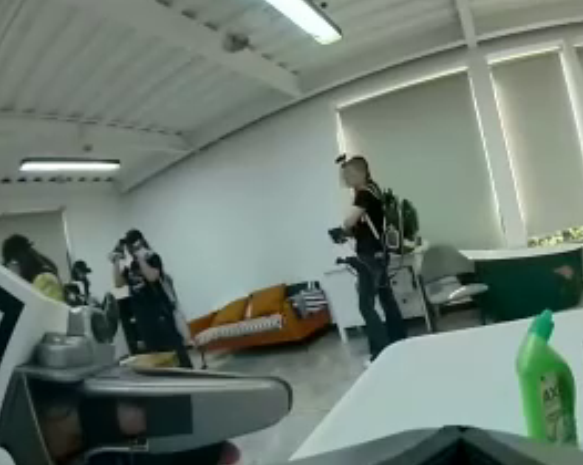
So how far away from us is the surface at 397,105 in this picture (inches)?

133.1 in

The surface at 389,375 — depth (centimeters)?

85.1 cm

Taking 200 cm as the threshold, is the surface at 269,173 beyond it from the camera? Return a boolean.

true

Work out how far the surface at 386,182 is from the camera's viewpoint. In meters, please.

3.481 m

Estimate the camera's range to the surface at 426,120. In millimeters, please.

3207 mm

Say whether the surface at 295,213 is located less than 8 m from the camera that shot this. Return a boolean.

true

